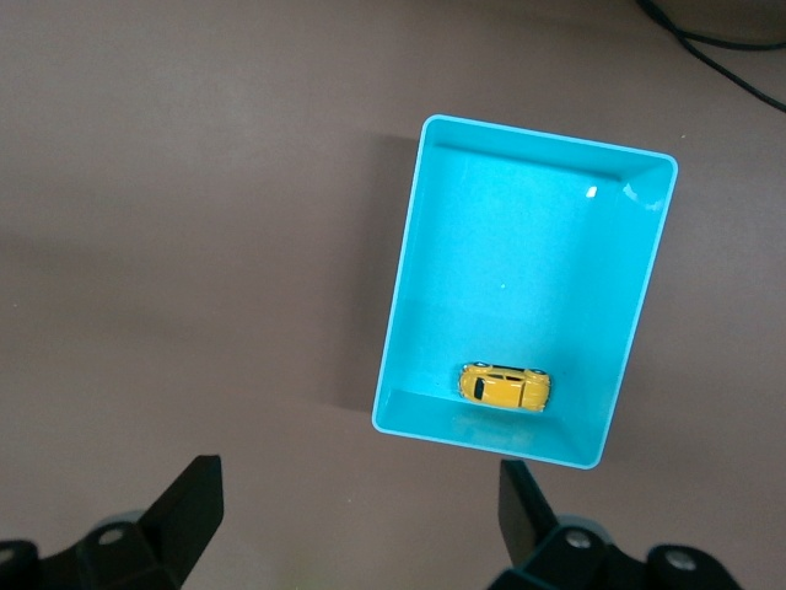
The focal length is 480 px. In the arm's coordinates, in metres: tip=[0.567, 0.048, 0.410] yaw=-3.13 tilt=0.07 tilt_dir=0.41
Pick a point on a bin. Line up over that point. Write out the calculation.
Bin: pixel (398, 295)
Spot straight below the gripper: (402, 307)
Error right in the image: about -0.002 m
Error up in the image: about 0.019 m
Image right, in the arm's axes = (cos(yaw), sin(yaw)) = (cos(-3.13), sin(-3.13)) = (-1.000, -0.012)
Image up, in the arm's axes = (-sin(yaw), cos(yaw)) = (0.012, -1.000)
Move = error right * image right + error up * image up = -0.002 * (-1.000, -0.012) + 0.019 * (0.012, -1.000) = (0.002, -0.019) m
New position = tip + move = (0.567, 0.048) + (0.002, -0.019) = (0.569, 0.029) m
Distance to move = sqrt(0.002^2 + (-0.019)^2) = 0.019 m
Lined up before the move (within 0.02 m)? 0.019 < 0.02, so yes
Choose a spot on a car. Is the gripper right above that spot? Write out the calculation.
Car: pixel (506, 387)
Spot straight below the gripper: (402, 307)
Error right in the image: about 0.116 m
Error up in the image: about -0.098 m
Image right, in the arm's axes = (cos(yaw), sin(yaw)) = (cos(-3.13), sin(-3.13)) = (-1.000, -0.012)
Image up, in the arm's axes = (-sin(yaw), cos(yaw)) = (0.012, -1.000)
Move = error right * image right + error up * image up = 0.116 * (-1.000, -0.012) + (-0.098) * (0.012, -1.000) = (-0.117, 0.097) m
New position = tip + move = (0.567, 0.048) + (-0.117, 0.097) = (0.450, 0.145) m
Distance to move = sqrt((-0.117)^2 + 0.097^2) = 0.152 m
Lined up (within 0.02 m)? 0.152 >= 0.02, so no
